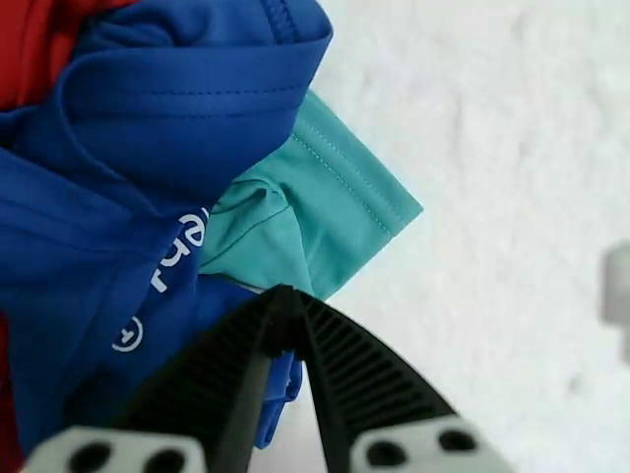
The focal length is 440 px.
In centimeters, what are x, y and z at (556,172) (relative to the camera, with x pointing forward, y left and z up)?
(17.2, -9.3, 2.5)

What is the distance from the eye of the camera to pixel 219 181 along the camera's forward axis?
15.3cm

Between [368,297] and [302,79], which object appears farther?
[368,297]

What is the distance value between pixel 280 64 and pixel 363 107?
0.057 m

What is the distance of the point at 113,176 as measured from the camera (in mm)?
132

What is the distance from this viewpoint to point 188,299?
0.507 feet

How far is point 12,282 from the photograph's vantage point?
128 millimetres

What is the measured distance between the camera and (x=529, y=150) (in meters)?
0.173

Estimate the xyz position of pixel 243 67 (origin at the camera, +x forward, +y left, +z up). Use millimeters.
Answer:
(126, 20, 48)

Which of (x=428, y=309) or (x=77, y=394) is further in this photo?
(x=428, y=309)

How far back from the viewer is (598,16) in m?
0.165

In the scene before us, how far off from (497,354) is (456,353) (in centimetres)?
1.6

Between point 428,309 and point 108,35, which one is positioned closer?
point 108,35

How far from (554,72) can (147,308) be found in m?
0.171

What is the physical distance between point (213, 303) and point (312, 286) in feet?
0.132

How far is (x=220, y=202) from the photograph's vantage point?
0.178 meters

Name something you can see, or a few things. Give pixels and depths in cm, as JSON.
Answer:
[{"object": "crumpled blue shirt", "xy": [128, 128], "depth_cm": 12.7}, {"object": "teal shirt", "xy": [331, 212], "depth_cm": 17.7}]

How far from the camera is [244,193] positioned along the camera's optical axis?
6.86 inches
